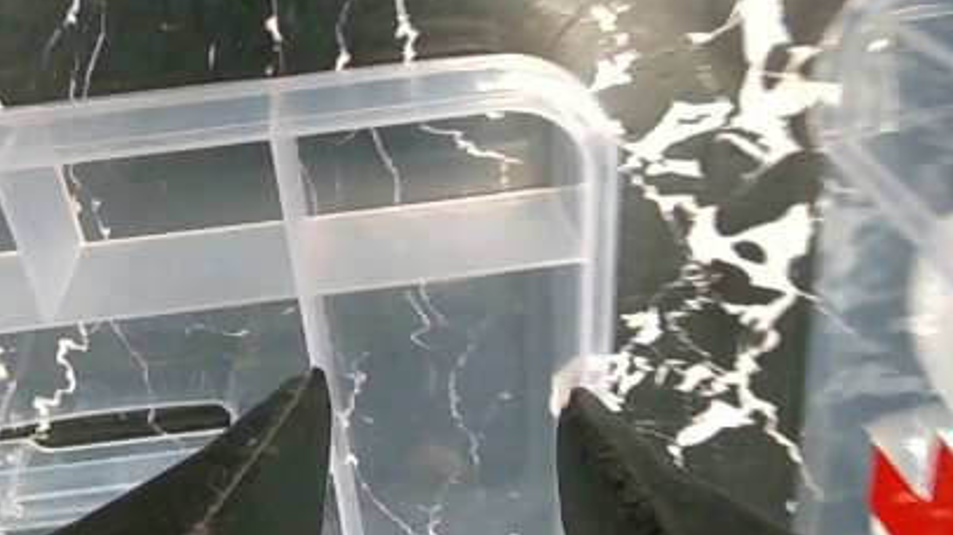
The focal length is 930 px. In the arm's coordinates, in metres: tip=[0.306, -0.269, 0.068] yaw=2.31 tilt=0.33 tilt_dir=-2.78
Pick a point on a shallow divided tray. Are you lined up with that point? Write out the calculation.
Shallow divided tray: pixel (423, 280)
Spot straight below the gripper: (415, 263)
Gap right in the image: about 0.001 m
Gap up in the image: about -0.003 m
Image right, in the arm's axes = (cos(yaw), sin(yaw)) = (cos(2.31), sin(2.31)) = (-0.674, 0.739)
Image up, in the arm's axes = (-sin(yaw), cos(yaw)) = (-0.739, -0.674)
Move = gap right * image right + gap up * image up = 0.001 * (-0.674, 0.739) + (-0.003) * (-0.739, -0.674) = (0.002, 0.003) m
Goal = tip + move = (0.306, -0.269) + (0.002, 0.003) = (0.308, -0.266) m
Length of the move = sqrt(0.002^2 + 0.003^2) = 0.004 m
Lined up (within 0.02 m)? 0.004 < 0.02, so yes
